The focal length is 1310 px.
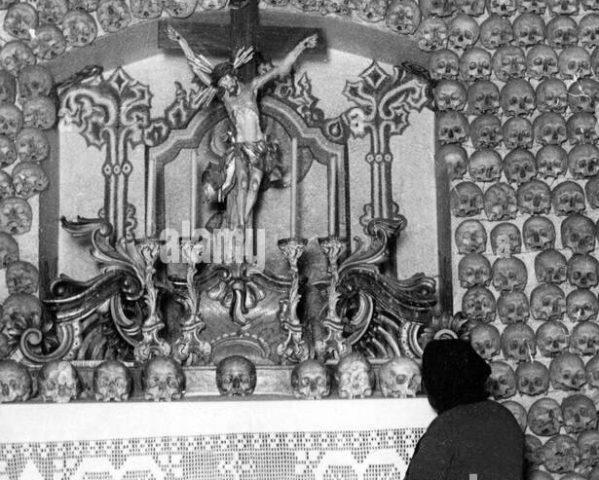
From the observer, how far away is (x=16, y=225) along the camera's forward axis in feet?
22.3

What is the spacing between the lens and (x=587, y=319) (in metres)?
6.82

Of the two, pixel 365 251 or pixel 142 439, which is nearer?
pixel 142 439

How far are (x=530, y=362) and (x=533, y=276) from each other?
19.3 inches

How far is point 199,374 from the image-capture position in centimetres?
614

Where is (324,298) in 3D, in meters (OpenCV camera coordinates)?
(0.13, 0.29, 6.56)

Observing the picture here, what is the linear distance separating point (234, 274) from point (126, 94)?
49.7 inches

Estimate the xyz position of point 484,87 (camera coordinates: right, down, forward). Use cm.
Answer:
(97, -80, 703)

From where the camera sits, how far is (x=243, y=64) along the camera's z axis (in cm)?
680

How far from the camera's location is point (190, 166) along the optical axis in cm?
712

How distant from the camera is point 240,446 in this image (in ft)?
18.1

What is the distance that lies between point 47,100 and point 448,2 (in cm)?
220

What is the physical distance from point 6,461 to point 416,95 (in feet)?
9.98

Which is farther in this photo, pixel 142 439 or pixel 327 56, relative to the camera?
pixel 327 56

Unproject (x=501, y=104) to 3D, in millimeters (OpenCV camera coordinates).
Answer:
(1060, -712, 7051)

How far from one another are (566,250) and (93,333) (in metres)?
2.50

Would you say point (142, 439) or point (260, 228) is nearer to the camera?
point (142, 439)

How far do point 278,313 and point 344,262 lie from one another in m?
0.42

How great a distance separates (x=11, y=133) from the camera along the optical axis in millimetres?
6849

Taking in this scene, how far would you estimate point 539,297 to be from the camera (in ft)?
22.4

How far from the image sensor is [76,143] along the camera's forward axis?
7.05 meters
